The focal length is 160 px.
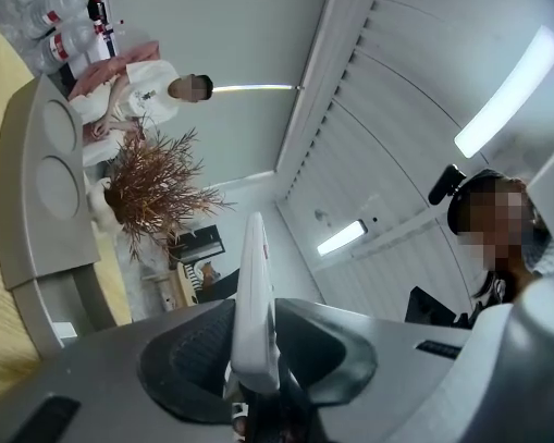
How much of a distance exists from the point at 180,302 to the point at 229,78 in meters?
2.509

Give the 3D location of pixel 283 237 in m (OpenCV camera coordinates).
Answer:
(0.155, 0.383, 3.843)

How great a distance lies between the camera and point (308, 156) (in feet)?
9.582

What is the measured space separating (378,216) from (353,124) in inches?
48.43

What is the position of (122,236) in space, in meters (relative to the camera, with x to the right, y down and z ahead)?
(-1.610, 0.166, 1.296)

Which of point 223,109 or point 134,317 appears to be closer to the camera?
point 134,317

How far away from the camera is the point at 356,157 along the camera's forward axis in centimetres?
204.6

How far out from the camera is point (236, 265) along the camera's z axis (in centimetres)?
327.6

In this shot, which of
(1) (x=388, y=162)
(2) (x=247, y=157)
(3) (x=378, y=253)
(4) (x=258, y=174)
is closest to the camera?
(1) (x=388, y=162)

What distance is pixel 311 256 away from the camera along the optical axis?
143.65 inches

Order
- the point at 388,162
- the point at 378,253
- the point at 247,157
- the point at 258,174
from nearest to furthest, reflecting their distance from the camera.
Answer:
the point at 388,162
the point at 378,253
the point at 247,157
the point at 258,174

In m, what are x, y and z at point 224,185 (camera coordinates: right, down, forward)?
(-0.989, -0.691, 2.992)

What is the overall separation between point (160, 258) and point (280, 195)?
2.929 metres

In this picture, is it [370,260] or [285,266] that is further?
[285,266]

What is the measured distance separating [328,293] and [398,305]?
1.614 metres

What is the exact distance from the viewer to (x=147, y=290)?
1447 mm

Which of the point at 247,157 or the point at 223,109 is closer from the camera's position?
the point at 223,109

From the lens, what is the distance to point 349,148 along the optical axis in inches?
82.25

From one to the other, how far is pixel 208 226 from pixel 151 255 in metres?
1.301

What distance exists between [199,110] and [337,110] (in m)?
1.830

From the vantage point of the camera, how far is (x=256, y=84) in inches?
65.56

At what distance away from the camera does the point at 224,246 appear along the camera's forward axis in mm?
3359

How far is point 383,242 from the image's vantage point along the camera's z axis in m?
1.851
